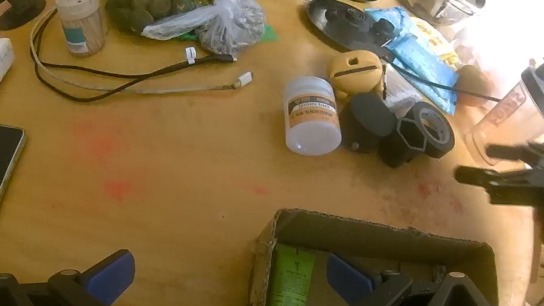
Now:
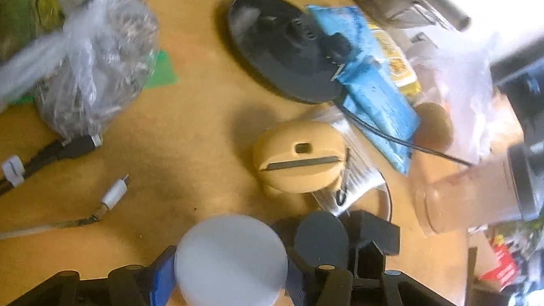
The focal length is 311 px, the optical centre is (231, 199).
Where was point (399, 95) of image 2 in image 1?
[436, 57]
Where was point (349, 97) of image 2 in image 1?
[397, 58]
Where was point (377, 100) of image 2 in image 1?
[416, 57]
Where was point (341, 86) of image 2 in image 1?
[388, 50]
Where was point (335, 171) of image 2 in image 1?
[376, 74]
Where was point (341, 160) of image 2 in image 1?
[378, 68]
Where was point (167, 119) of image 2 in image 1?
[274, 55]
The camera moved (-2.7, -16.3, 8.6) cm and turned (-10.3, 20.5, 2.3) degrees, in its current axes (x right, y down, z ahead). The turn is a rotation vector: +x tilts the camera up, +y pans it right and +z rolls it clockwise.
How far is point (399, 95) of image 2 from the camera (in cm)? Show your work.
Match in image 1: (436, 57)
Lens distortion: too large to triangulate
Depth ~ 28.1 cm
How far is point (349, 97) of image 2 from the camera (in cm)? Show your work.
Match in image 1: (397, 58)
Lens distortion: too large to triangulate
Depth ~ 27.4 cm
